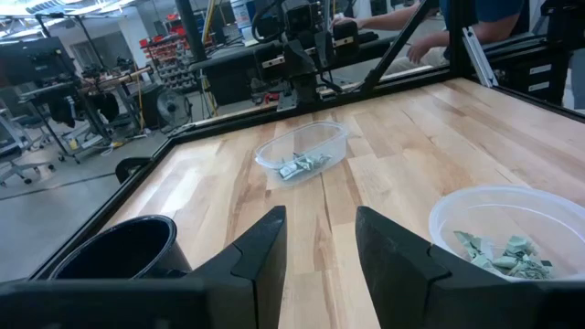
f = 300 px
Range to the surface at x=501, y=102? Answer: 548 mm or so.
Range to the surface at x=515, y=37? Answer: 744 mm or so.
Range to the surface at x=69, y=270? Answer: 241 mm or so.
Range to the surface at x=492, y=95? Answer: 586 mm or so.
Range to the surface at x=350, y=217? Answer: 380 mm or so.
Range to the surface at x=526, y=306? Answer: 37 mm or so.
